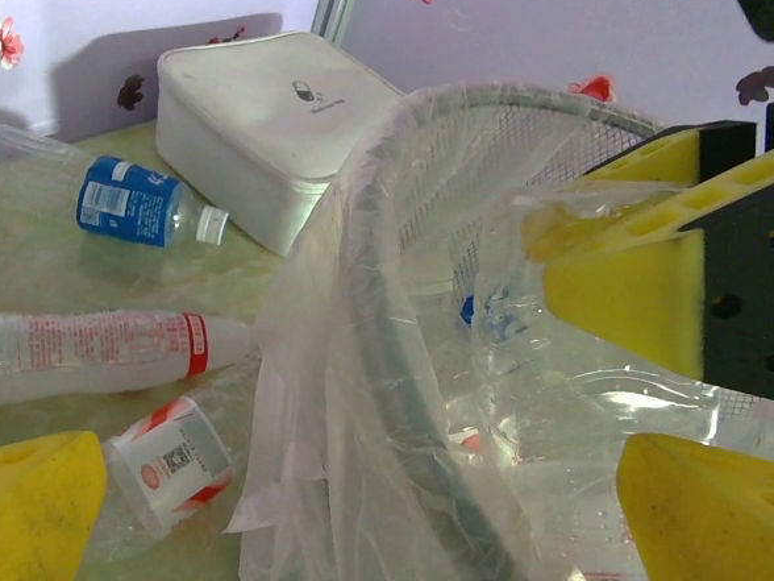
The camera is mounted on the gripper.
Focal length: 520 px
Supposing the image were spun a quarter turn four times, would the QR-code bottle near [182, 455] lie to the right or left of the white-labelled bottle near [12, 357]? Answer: Right
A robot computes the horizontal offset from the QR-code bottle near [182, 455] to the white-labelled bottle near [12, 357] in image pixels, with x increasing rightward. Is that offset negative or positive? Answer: Negative
